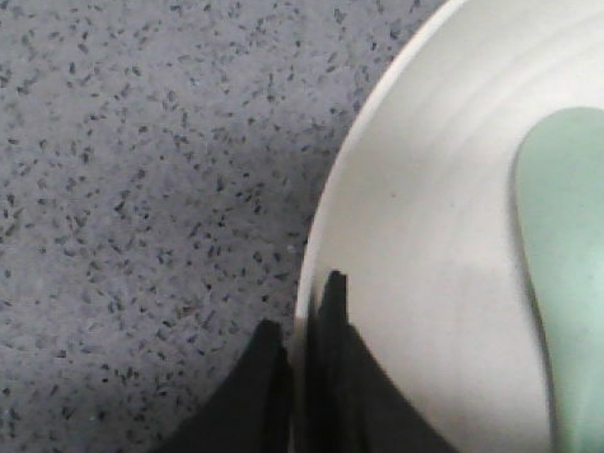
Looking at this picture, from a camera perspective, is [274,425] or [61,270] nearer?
[274,425]

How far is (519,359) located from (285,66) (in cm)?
9.7

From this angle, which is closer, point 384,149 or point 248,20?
point 384,149

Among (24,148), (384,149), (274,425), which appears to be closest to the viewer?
(274,425)

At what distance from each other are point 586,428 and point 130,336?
112mm

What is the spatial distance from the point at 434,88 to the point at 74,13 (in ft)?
0.334

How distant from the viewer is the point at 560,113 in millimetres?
160

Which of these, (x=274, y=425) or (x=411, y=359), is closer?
(x=274, y=425)

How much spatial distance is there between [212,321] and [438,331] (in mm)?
56

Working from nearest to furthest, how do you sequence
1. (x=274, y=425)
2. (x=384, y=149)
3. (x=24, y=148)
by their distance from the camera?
(x=274, y=425) → (x=384, y=149) → (x=24, y=148)

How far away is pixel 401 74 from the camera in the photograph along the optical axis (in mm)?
142

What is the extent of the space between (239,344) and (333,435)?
6.5 centimetres

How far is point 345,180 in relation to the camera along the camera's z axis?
0.141 m

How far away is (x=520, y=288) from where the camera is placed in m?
0.158

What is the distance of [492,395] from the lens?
0.503ft

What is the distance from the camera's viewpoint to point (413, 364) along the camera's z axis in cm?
15.1

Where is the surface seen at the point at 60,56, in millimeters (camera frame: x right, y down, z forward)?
(-66, -46, 172)

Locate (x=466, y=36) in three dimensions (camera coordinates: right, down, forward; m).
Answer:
(0.038, -0.044, 0.145)

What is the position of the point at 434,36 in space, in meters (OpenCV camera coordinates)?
(0.030, -0.043, 0.142)

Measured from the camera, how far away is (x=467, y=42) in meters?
0.146

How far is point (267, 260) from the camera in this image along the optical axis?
0.517 feet

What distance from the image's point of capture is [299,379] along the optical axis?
0.407ft

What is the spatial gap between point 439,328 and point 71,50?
123 mm
